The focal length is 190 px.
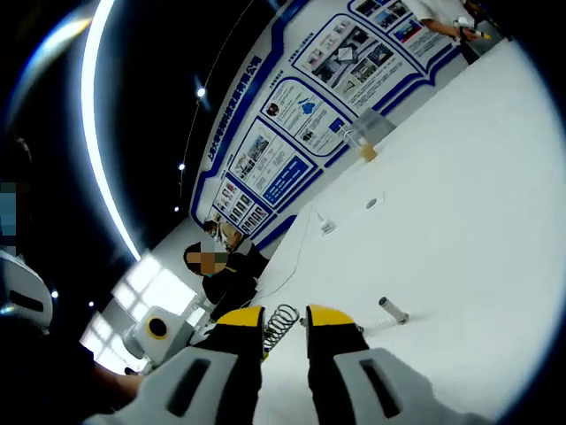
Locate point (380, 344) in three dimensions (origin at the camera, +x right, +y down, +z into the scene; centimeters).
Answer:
(12.2, 16.3, 17.6)

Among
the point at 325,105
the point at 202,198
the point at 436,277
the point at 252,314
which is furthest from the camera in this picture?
the point at 202,198

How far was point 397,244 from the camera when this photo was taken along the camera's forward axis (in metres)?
0.29

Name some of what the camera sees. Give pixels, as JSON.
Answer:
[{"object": "spring", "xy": [283, 320]}]

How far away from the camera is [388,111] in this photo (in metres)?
1.54

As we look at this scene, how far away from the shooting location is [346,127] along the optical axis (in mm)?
1882

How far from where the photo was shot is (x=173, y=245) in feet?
13.89

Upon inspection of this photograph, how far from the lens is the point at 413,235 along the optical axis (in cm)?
27.0

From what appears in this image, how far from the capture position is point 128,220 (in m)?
2.82

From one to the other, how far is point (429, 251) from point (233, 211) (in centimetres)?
377.6

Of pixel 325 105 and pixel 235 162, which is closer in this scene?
pixel 325 105

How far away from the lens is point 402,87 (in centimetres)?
128.5

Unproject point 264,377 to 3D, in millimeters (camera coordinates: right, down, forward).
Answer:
(-45, 336, 285)

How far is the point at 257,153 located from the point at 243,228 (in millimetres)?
1877

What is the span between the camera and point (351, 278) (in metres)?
0.34

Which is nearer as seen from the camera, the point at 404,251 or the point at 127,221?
the point at 404,251

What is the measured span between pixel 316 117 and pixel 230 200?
2327mm

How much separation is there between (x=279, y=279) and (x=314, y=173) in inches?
79.85
